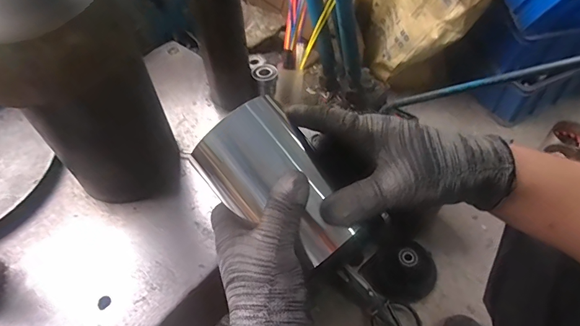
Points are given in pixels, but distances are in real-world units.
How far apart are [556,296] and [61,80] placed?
1.716 ft

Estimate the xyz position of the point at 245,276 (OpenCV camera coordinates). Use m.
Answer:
(-0.031, 0.079, 0.274)

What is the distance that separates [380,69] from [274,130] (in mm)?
931

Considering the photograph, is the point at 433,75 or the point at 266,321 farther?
the point at 433,75

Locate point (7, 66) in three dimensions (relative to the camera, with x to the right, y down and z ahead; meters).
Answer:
(-0.219, -0.075, 0.304)

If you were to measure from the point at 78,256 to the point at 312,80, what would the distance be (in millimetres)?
503

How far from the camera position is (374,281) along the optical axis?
854 millimetres

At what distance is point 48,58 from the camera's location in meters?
0.315

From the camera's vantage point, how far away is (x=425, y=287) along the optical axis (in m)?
0.859

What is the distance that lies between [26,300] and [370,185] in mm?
398

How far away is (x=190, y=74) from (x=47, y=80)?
0.335 m

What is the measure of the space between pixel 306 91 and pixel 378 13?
1.738 ft

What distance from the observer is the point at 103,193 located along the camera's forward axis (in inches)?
19.07

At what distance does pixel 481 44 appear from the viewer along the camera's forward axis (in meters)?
1.152

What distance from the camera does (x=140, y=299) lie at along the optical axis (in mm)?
423

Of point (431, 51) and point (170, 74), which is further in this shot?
point (431, 51)

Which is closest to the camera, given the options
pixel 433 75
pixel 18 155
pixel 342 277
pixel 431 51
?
pixel 18 155

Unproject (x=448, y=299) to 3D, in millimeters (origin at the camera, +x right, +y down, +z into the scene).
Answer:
(343, 295, 853)

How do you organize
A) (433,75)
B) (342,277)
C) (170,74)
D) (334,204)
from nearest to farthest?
(334,204), (170,74), (342,277), (433,75)

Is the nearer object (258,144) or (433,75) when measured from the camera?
(258,144)

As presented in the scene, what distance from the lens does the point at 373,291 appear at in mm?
842

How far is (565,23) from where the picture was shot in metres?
0.918

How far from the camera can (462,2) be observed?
0.874m
